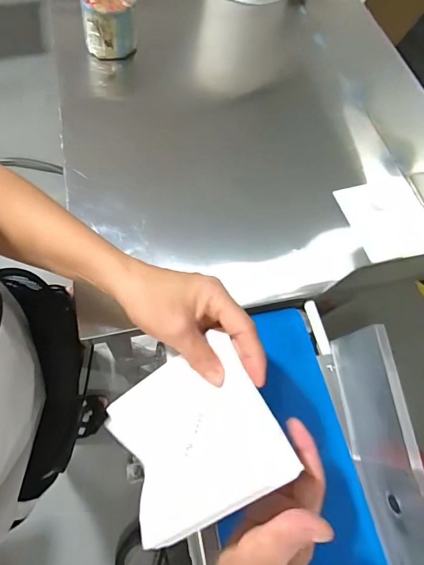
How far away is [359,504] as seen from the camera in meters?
0.459

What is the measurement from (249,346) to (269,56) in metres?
0.728

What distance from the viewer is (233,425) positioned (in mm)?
313

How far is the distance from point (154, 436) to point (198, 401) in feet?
0.159

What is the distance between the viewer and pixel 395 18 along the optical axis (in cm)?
121.6

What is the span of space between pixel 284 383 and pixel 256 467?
215mm

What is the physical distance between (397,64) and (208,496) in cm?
58.0

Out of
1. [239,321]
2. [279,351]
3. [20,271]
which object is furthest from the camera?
[279,351]

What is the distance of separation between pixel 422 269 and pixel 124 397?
1.285 ft

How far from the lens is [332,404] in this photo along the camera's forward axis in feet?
1.584

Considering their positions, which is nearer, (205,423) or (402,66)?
(205,423)

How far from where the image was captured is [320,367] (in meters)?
0.491

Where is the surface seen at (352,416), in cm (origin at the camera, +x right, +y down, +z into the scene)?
(14.6, 13.8, 46.3)

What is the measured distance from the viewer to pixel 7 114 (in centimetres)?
140.9

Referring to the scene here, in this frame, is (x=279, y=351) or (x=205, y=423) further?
(x=279, y=351)

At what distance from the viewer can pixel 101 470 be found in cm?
118.4

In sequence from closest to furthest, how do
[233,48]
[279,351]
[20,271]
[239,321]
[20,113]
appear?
[239,321] < [20,271] < [279,351] < [233,48] < [20,113]

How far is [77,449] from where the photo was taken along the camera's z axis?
1.194 meters

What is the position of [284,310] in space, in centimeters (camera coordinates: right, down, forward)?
(8.8, 3.0, 51.7)

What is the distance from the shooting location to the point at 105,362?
4.150 ft

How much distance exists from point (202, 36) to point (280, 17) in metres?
0.165

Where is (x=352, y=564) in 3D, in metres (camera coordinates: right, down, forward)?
(0.129, 0.265, 0.440)
